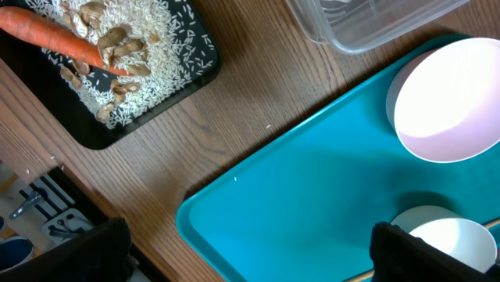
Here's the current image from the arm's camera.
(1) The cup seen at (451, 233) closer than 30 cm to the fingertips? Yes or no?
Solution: No.
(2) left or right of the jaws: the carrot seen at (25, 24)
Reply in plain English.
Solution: For alignment with the carrot seen at (25, 24), the direction of travel is left.
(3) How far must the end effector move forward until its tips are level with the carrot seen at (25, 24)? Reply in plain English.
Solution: The remaining forward travel before the fingers are even with the carrot seen at (25, 24) is 19.8 cm.
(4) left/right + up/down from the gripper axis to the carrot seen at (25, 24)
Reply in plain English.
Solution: To line the gripper up with the carrot seen at (25, 24) in its own frame, it should move 21.9 cm to the left and 6.7 cm up.
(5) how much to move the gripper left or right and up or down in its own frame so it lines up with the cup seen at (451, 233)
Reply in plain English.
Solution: The alignment correction needed for the cup seen at (451, 233) in the end effector's frame is 27.8 cm to the right and 19.4 cm down.
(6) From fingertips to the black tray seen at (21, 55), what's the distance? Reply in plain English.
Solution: Right now, the black tray seen at (21, 55) is 33.1 cm from the gripper tips.
